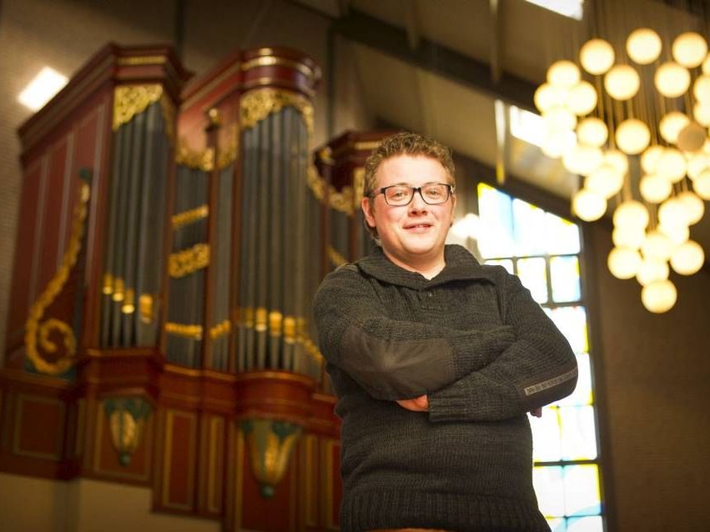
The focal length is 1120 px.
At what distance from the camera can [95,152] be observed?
7.02 metres

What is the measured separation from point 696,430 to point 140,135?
6.12 m

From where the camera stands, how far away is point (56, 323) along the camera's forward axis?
6310mm

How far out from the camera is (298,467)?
7.20 metres

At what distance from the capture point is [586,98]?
608 cm

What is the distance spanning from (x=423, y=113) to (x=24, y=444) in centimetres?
613

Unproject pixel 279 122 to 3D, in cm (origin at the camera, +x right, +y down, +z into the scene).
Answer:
(-52, -99, 777)

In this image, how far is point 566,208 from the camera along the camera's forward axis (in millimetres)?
11628

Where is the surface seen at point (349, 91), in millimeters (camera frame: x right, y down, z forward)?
(-47, -1659, 10606)

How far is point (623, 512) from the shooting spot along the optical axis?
10230mm

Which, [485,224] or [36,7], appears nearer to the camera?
[36,7]

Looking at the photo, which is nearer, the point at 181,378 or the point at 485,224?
the point at 181,378

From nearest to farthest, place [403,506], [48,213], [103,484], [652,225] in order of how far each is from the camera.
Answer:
[403,506]
[103,484]
[48,213]
[652,225]

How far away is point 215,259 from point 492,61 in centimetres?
332

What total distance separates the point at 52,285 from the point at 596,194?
10.3 feet

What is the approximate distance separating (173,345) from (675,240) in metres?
3.08

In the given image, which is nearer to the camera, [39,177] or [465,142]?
[39,177]

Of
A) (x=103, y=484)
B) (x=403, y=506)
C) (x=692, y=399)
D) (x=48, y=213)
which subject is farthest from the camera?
(x=692, y=399)

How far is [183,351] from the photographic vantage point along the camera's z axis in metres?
6.98

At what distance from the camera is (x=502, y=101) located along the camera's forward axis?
969cm

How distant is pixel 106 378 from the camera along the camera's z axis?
20.4 feet

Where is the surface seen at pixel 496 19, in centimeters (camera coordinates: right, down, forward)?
(112, -195, 882)

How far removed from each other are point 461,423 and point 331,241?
21.7 ft
